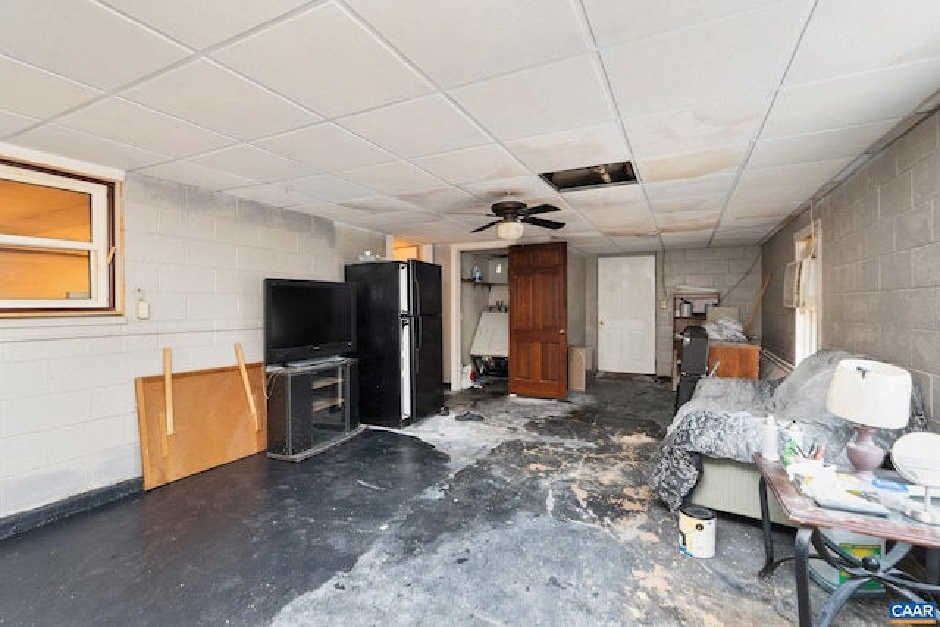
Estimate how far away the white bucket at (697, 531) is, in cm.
218.2
